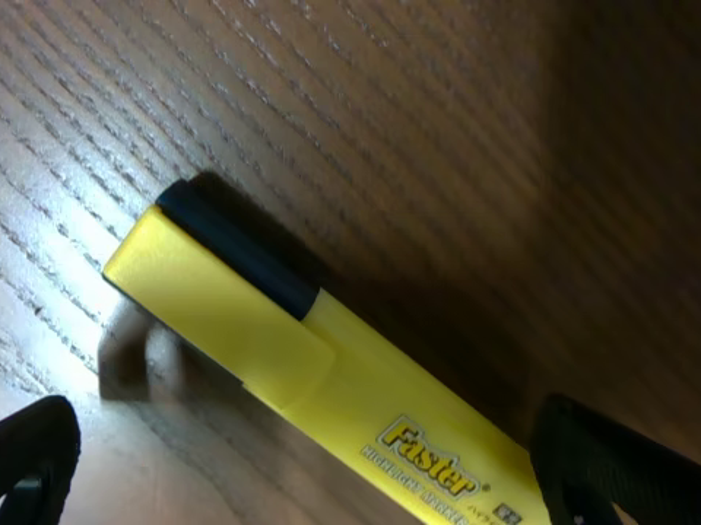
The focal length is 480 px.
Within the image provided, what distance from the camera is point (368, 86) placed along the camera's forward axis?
8.8 cm

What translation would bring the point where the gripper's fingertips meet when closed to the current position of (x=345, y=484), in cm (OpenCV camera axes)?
(0.9, 1.8, 1.8)

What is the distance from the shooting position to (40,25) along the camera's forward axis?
8.1cm

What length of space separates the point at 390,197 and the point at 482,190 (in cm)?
1.8

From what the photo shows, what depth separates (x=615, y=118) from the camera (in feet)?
0.31

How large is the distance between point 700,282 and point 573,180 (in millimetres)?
35

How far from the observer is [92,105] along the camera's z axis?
0.283ft

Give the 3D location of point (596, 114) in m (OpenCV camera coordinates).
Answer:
(0.046, -0.028, 0.093)

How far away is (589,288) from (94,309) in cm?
10.4

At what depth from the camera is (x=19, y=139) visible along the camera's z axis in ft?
0.28

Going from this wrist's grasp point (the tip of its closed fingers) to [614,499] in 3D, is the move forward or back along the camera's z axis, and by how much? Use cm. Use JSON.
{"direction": "back", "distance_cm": 1.7}

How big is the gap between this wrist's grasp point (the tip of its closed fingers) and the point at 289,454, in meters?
0.02

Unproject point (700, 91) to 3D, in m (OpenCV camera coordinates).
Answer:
(0.064, -0.032, 0.093)

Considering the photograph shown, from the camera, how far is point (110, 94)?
0.09m

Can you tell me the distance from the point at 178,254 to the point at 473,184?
57mm

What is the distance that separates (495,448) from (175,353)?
0.07 metres

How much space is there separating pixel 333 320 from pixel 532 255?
0.142 ft

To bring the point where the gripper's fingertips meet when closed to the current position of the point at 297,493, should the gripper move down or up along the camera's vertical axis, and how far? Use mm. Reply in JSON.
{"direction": "down", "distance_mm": 21}

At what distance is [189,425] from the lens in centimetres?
10.5

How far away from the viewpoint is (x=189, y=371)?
101 mm

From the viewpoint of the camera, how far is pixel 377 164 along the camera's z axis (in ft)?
0.30

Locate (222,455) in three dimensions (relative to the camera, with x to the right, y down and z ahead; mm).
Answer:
(-30, 45, 108)
